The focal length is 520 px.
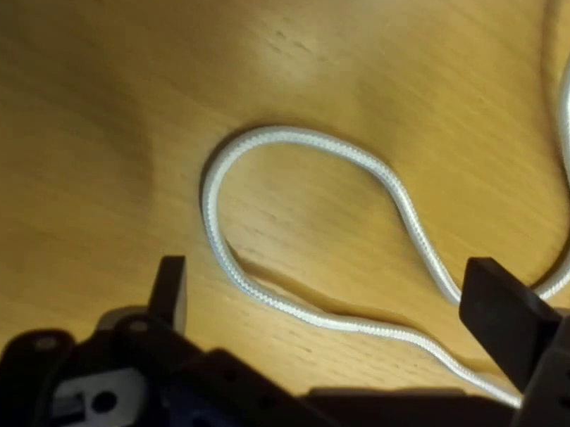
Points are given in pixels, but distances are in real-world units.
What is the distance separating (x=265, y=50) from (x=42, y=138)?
8.4cm

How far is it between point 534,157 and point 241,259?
0.415 ft

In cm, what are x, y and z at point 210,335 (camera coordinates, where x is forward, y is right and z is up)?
(22.7, -3.3, -5.4)

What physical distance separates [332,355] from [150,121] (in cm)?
14.0

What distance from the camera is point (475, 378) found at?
0.273 metres

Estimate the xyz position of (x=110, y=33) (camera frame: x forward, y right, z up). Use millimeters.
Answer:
(163, -57, 59)

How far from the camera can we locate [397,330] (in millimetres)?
246

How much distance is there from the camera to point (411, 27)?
7.30 inches

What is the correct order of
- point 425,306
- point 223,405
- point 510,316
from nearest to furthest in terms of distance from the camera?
point 223,405 → point 510,316 → point 425,306

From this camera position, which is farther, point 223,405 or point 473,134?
point 473,134

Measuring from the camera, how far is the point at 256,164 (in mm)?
195

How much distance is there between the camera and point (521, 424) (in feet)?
0.268

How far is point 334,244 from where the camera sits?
0.721ft

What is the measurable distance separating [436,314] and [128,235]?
146 millimetres

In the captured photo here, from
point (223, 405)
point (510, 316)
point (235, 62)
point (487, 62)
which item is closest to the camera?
point (223, 405)

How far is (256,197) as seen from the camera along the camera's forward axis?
0.661 ft

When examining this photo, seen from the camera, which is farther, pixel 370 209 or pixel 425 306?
pixel 425 306

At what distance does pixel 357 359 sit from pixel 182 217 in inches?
4.53

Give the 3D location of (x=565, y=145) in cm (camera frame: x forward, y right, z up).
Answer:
(22.2, 11.2, 2.7)

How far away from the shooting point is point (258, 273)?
0.716ft

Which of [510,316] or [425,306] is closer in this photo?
[510,316]

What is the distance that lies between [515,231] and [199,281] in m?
0.139

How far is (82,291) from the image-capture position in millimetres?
204
